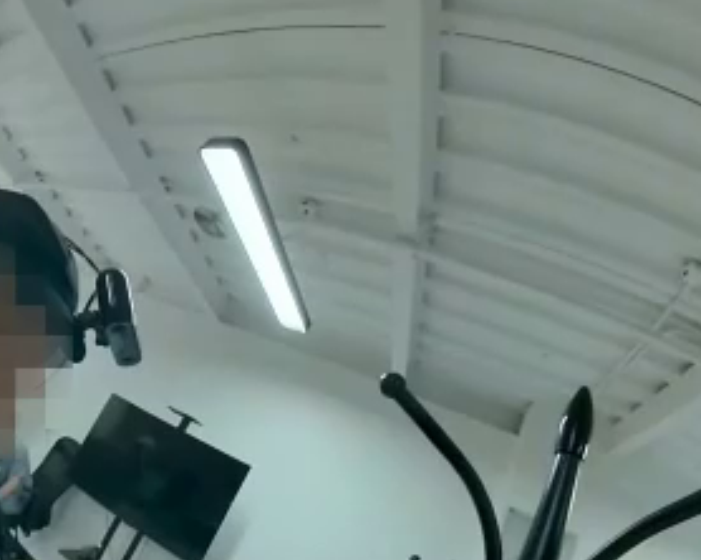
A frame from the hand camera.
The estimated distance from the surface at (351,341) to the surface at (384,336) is 0.4 m.
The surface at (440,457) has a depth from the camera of 2.3 m.
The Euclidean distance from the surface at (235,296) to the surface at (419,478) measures 2.0 m.
